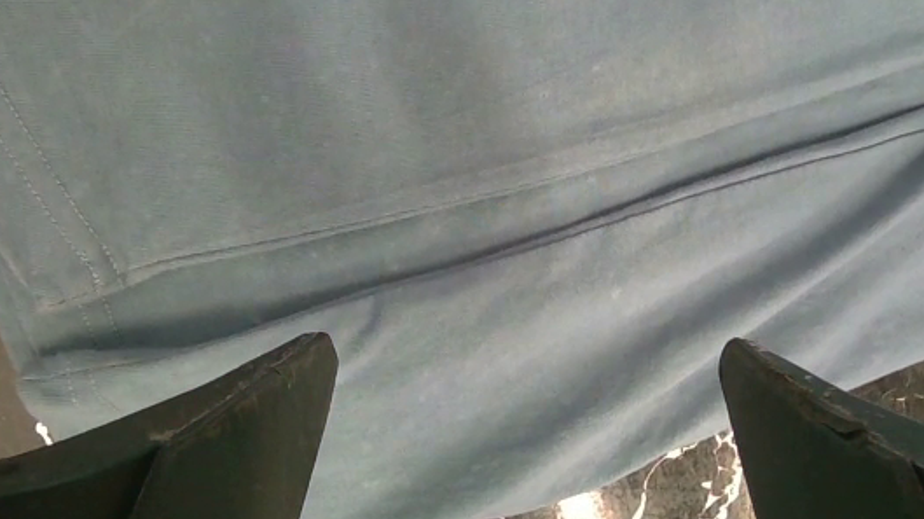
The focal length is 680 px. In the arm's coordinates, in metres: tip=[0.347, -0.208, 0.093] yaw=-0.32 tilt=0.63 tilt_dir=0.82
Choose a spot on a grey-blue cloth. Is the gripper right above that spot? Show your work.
Grey-blue cloth: at (538, 119)
Going straight down, the gripper lands at: (457, 251)
Offset right in the image ~ 0.027 m
Offset up in the image ~ 0.043 m
Image right, in the arm's axes = (cos(yaw), sin(yaw)) = (cos(-0.32), sin(-0.32)) = (0.949, -0.315)
Image up, in the arm's axes = (-sin(yaw), cos(yaw)) = (0.315, 0.949)
Move = offset right * image right + offset up * image up = 0.027 * (0.949, -0.315) + 0.043 * (0.315, 0.949) = (0.039, 0.032) m
Goal = tip + move = (0.347, -0.208) + (0.039, 0.032) = (0.386, -0.176) m
Length of the move = sqrt(0.039**2 + 0.032**2) = 0.050 m
Lined up (within 0.02 m)? 0.050 >= 0.02, so no
